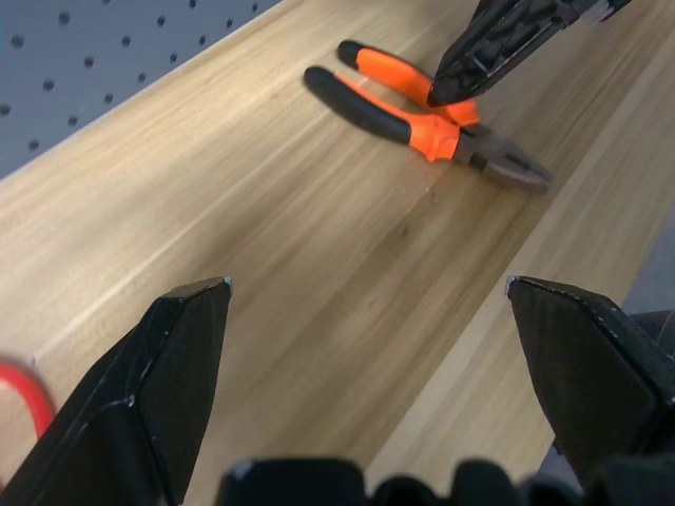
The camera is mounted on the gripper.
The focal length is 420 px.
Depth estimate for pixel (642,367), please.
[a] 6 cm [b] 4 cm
a
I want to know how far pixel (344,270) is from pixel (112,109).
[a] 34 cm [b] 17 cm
b
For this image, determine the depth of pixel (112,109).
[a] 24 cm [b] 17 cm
a
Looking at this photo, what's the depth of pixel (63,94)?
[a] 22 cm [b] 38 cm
a
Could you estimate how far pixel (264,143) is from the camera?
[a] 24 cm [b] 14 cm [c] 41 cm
a
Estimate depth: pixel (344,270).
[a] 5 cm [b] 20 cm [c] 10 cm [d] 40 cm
b
